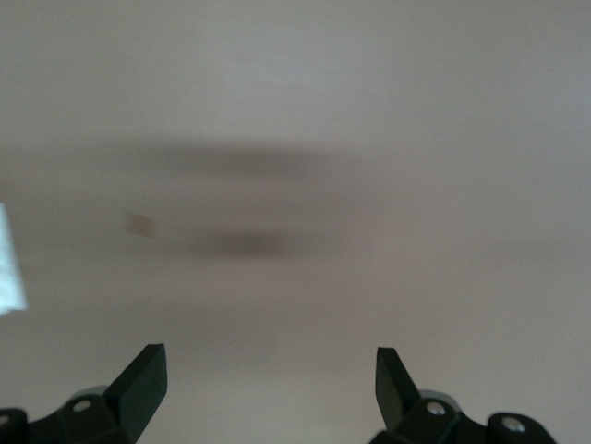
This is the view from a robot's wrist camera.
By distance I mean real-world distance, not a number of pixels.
the point at (536, 351) to the point at (306, 151) dist: 42.9 cm
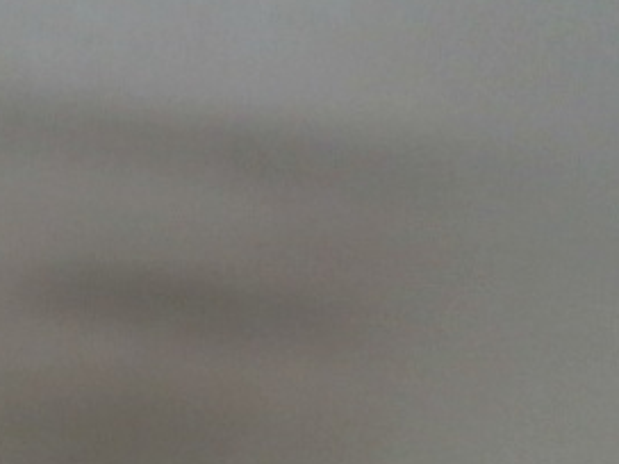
the point at (337, 264) to the point at (260, 374) dist: 8.4 cm
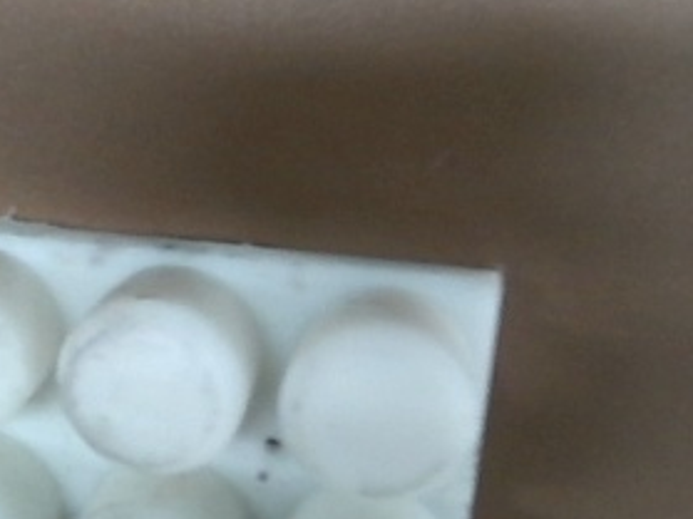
the point at (535, 435) to the point at (515, 70) dist: 5.7 cm
